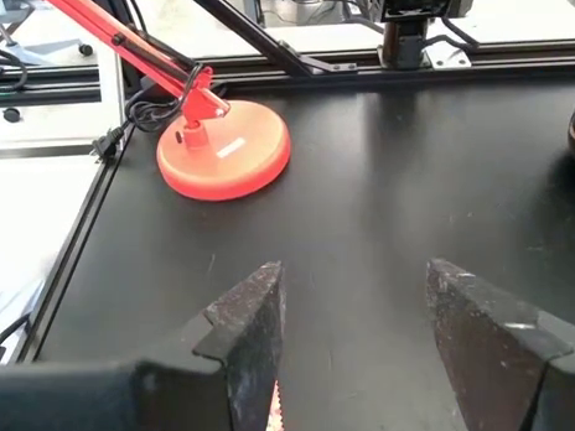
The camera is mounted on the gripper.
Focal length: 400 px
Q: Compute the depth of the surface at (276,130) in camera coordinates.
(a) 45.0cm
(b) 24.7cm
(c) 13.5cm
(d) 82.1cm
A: (a)
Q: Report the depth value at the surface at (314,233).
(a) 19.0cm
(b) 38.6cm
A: (b)
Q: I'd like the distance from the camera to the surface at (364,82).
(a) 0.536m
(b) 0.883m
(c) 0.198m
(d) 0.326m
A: (a)
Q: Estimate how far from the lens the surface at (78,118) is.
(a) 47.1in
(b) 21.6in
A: (b)
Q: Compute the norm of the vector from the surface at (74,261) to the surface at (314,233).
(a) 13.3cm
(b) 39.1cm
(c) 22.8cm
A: (c)
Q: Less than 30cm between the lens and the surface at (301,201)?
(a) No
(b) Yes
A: (a)
